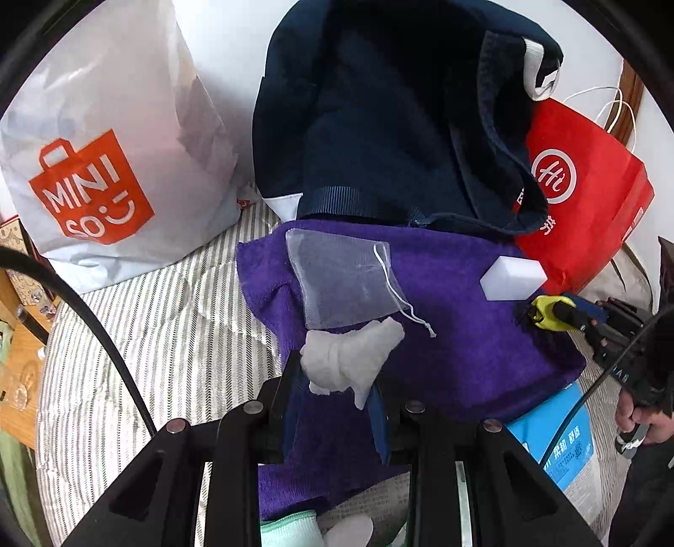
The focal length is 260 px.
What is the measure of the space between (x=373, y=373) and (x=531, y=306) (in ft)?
0.772

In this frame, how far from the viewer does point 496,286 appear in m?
0.257

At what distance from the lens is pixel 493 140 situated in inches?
7.49

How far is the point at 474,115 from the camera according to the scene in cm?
22.1

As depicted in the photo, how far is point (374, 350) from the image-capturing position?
0.330 ft

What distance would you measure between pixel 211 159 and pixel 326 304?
0.164 m

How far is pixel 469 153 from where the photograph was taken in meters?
0.261

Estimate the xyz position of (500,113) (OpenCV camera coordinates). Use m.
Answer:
(0.210, -0.224, 0.214)

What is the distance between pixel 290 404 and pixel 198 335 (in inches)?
5.64

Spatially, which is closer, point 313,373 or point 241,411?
point 241,411

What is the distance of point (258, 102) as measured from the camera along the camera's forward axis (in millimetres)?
199

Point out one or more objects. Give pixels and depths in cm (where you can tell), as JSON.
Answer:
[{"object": "crumpled white tissue wad", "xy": [350, 362], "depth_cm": 9.9}, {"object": "white sponge block", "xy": [514, 278], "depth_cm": 23.7}, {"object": "red paper bag", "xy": [586, 198]}, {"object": "navy backpack", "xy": [400, 114], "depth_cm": 23.7}, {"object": "white MINISO bag", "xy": [105, 160]}, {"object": "sheer grey drawstring pouch", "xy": [341, 282], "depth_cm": 22.3}]

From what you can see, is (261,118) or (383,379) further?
(261,118)

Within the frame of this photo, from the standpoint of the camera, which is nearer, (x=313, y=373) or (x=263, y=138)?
(x=313, y=373)

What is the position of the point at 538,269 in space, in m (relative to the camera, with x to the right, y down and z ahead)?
(0.255, -0.029, 0.247)

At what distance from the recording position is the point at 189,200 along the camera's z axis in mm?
187

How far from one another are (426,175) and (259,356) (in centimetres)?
28.5

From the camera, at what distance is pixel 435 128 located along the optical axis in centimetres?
25.3
